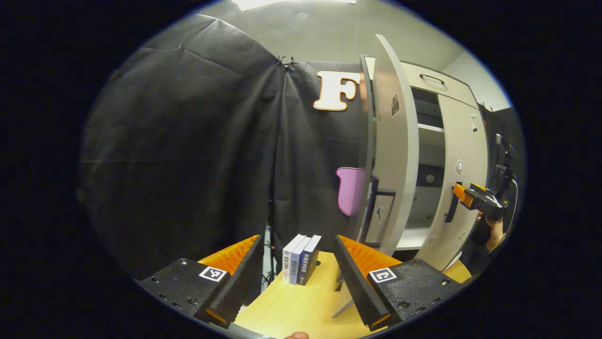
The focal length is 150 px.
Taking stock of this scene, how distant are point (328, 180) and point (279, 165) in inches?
10.55

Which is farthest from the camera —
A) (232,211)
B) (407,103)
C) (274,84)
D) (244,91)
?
(274,84)

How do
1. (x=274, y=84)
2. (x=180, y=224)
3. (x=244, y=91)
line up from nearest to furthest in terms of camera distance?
1. (x=180, y=224)
2. (x=244, y=91)
3. (x=274, y=84)

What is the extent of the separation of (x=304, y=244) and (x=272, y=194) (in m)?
0.353

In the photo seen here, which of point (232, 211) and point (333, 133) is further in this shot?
point (333, 133)

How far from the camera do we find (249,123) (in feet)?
1.741

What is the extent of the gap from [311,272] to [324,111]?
92.9cm

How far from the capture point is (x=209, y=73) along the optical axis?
0.969 feet

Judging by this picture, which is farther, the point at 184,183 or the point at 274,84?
the point at 274,84

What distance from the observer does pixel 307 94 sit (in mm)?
724

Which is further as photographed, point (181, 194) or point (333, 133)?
point (333, 133)

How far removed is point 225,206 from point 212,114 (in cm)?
36.5

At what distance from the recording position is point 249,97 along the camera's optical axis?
19.71 inches

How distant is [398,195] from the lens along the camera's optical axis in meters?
0.157

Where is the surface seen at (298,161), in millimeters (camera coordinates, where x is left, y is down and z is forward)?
(10, -60, 771)

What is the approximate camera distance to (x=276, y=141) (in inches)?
28.63

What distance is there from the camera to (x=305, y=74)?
0.727 m

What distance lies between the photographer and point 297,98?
0.746m

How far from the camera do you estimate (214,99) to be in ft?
1.159

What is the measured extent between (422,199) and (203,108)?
0.936m

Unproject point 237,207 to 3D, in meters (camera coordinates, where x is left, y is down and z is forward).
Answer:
(0.258, 0.167, 0.566)

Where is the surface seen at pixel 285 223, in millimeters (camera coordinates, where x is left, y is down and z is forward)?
(84, 337, 814)

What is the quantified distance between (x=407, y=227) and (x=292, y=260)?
508 mm
